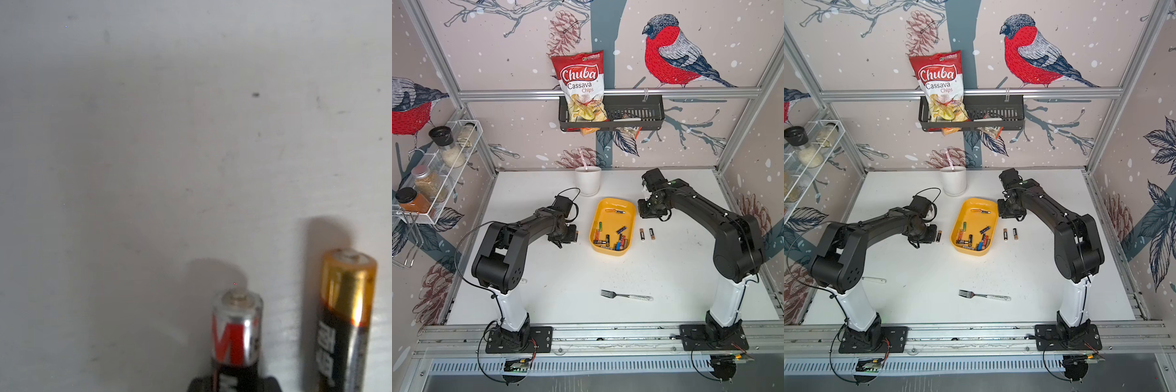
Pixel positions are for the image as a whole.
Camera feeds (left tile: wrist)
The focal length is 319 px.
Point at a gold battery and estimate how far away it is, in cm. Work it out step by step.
Pixel: (343, 349)
Opposite edges: (315, 341), (367, 346)
Span in pixels = √((367 − 315)² + (346 − 341)²) = 52 px
Physical span ≈ 1.3 cm
Depth = focal length × physical span / span in pixels = 319 × 1.3 / 52 = 8.0 cm
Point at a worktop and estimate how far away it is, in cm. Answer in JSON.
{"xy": [32, 178], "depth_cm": 7.7}
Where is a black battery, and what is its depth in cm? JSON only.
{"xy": [235, 340], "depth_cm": 7.8}
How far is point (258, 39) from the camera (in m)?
0.075
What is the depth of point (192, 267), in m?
0.087
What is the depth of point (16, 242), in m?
0.080
